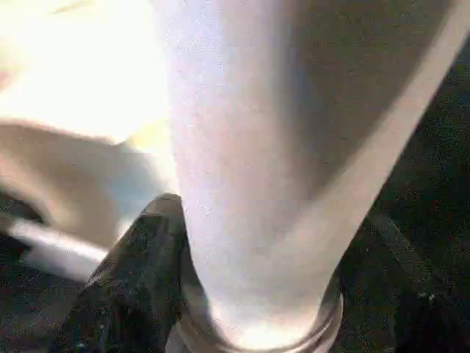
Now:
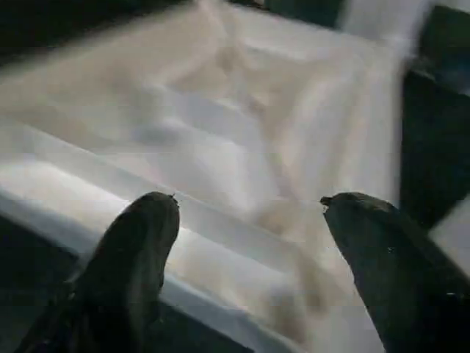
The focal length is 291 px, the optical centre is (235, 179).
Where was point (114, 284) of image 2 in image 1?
on the gripper
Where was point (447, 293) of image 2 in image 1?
on the gripper
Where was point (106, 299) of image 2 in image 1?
on the gripper
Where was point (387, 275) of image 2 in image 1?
on the gripper
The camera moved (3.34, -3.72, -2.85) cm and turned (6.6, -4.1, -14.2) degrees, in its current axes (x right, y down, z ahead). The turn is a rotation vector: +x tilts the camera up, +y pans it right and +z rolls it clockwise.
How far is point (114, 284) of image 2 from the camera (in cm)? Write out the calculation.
Match in image 1: it moves with the camera, so can't triangulate
Depth ≈ 6.0 cm
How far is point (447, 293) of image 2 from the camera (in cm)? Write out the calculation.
Match in image 1: it moves with the camera, so can't triangulate
Depth ≈ 5.7 cm
